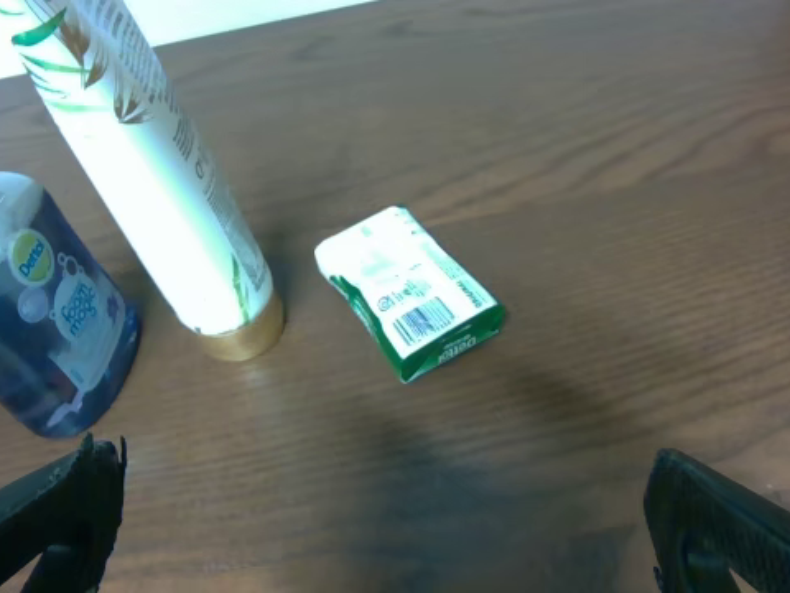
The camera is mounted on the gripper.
**Question:** So how far away from us is the carton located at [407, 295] in this picture?
[A] 45.2 cm
[B] 13.1 cm
[C] 24.3 cm
[D] 83.9 cm
**Answer:** [C] 24.3 cm

**Question:** Where does the carton sit, left or right, with respect to the gripper?
[A] right
[B] left
**Answer:** [A] right

